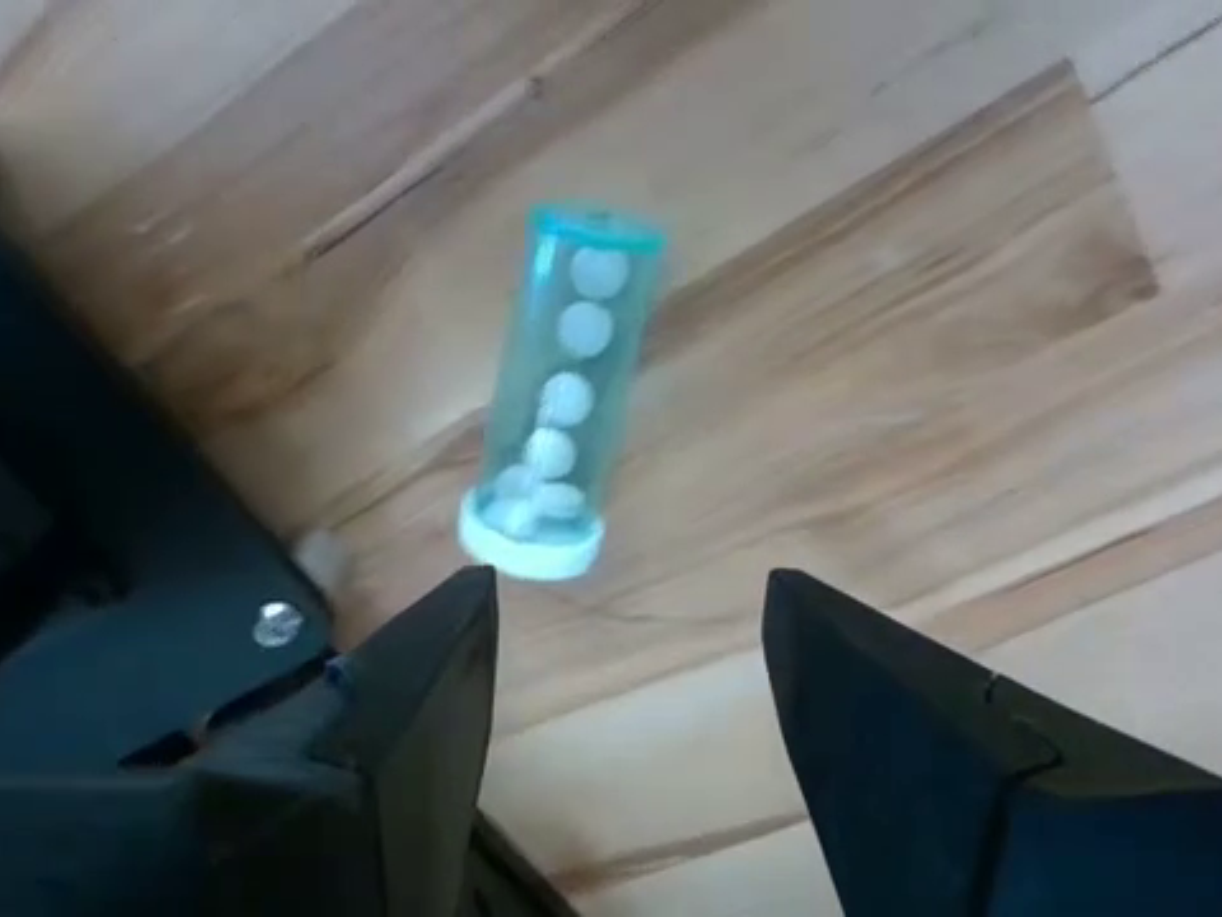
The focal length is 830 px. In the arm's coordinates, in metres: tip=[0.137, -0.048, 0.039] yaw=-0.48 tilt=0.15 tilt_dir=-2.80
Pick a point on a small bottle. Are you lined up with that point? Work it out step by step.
Small bottle: at (528, 518)
Spot straight below the gripper: (653, 427)
Error right in the image ≈ -0.022 m
Error up in the image ≈ -0.012 m
Image right, in the arm's axes = (cos(yaw), sin(yaw)) = (cos(-0.48), sin(-0.48)) = (0.887, -0.462)
Image up, in the arm's axes = (-sin(yaw), cos(yaw)) = (0.462, 0.887)
Move = error right · image right + error up · image up = -0.022 · (0.887, -0.462) + (-0.012) · (0.462, 0.887) = (-0.025, 0.000) m
Goal = tip + move = (0.137, -0.048) + (-0.025, 0.000) = (0.112, -0.048) m
Length of the move = √((-0.025)² + 0.000²) = 0.025 m
Lined up (within 0.02 m)? 0.025 ≥ 0.02, so no
